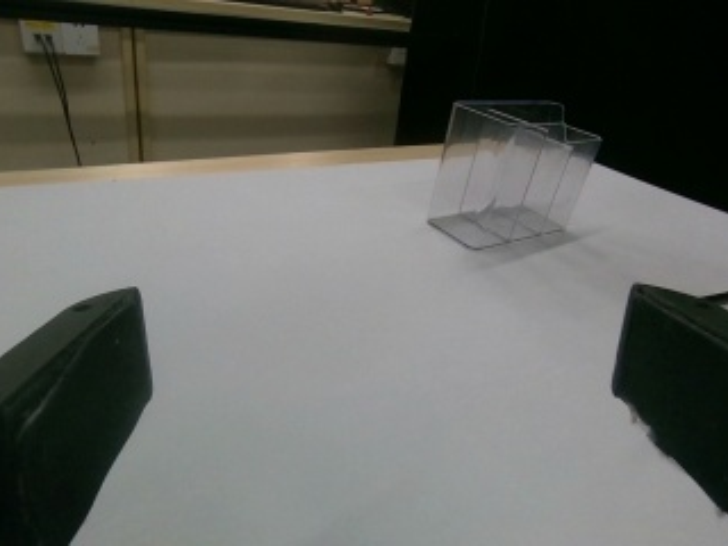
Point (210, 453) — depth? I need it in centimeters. Approx. 19.3 centimeters.
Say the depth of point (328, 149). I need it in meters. Approx. 1.769 meters.
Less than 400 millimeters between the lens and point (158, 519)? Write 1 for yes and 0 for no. 1
